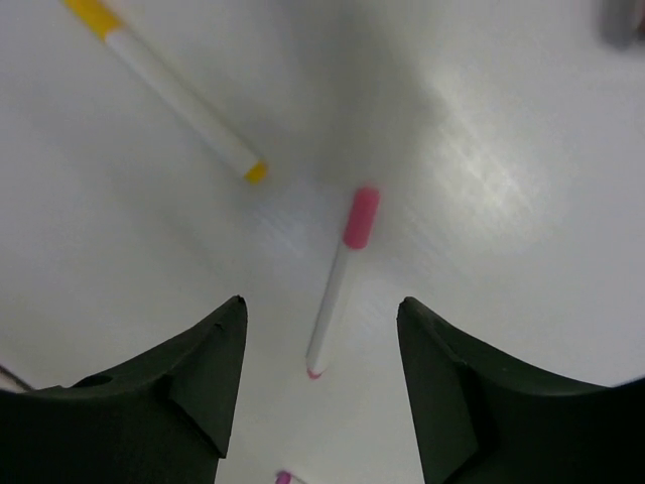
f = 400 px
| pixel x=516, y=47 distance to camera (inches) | 7 |
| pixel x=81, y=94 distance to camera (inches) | 8 |
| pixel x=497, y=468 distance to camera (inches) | 3 |
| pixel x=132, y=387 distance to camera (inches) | 3 |
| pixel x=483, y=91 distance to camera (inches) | 7 |
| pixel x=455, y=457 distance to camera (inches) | 3 |
